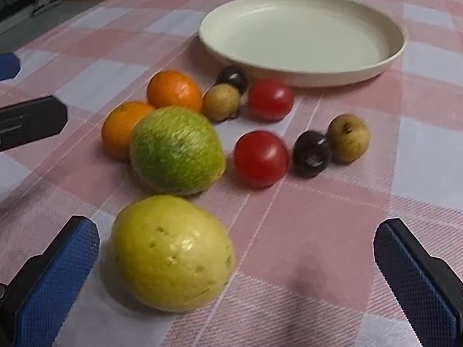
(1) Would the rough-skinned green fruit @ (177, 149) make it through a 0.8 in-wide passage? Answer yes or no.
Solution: No
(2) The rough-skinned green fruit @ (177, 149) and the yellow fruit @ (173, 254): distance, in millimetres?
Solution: ~59 mm
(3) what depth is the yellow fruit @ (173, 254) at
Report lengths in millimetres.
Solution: ~110 mm
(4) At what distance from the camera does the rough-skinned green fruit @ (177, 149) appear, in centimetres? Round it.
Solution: ~16 cm
